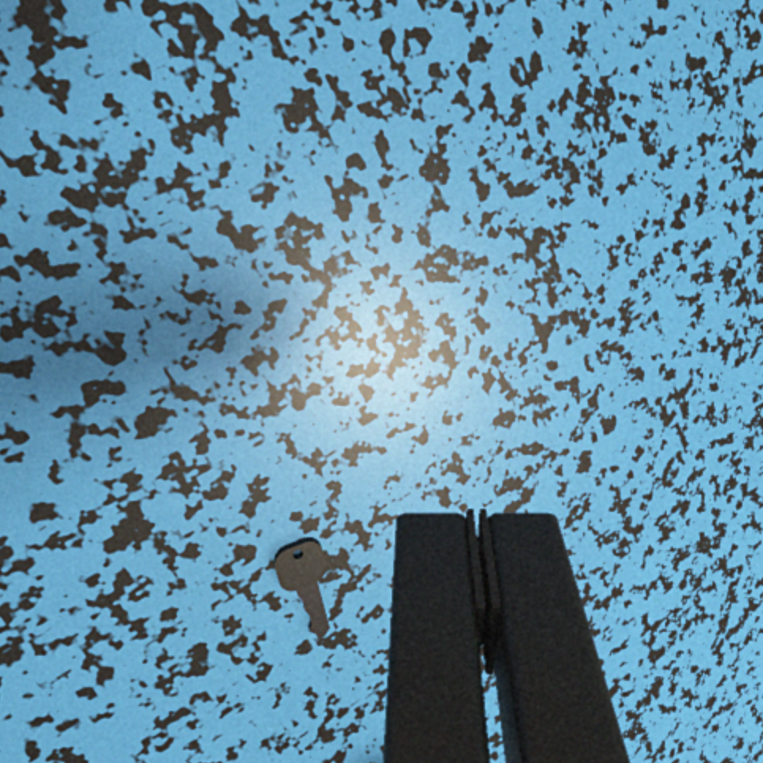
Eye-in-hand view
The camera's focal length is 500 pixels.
1. What is the two-direction offset between the gripper axis and the key near (305, 578)? Answer in cm. No need to be exact. Answer in a sentence.
You'd go 6 cm to the left and 10 cm down.
2. What's the hand-relative offset to the spot at pixel (73, 207)? Answer in cm. No need to be exact. Tell me briefly.
12 cm to the left, 4 cm up and 8 cm forward.
3. How far into the scene is the key near (305, 578), counting from the camera? Answer in cm. No need to be exact. Tell me briefly.
Close to 20 cm.
4. How far sideways must you move the gripper to be aligned with the spot at pixel (419, 357)? Answer in cm. No need to be exact. Tell me briefly.
About 1 cm to the left.
5. how far forward along the approach axis is the spot at pixel (419, 357) relative to the finger tips
Answer in cm. No need to be exact. Tell me briefly.
Approx. 11 cm.
